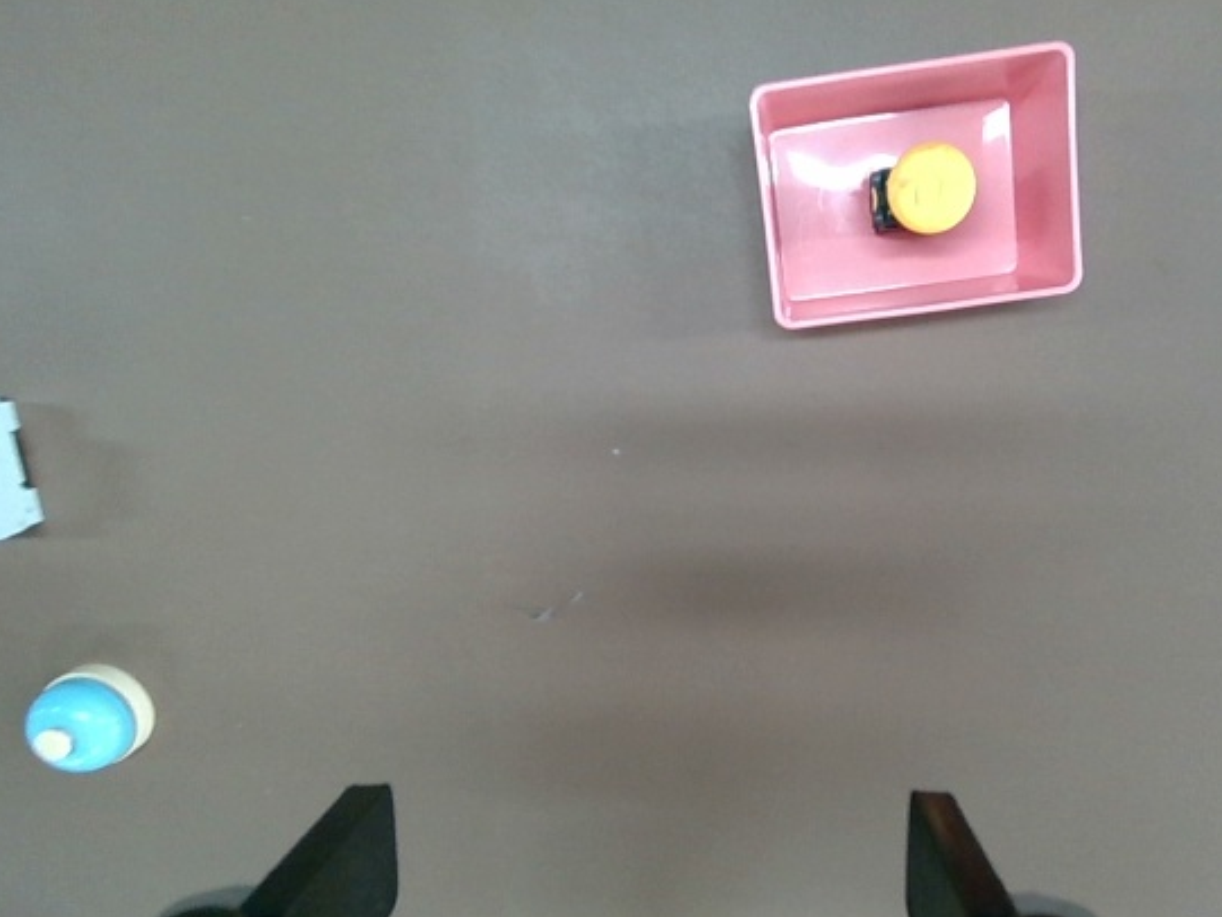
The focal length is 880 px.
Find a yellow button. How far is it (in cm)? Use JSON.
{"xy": [934, 181], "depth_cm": 38.5}
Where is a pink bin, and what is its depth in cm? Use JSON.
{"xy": [830, 129], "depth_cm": 45.5}
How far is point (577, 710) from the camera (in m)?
0.542
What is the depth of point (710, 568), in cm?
51.8
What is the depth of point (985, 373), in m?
0.487
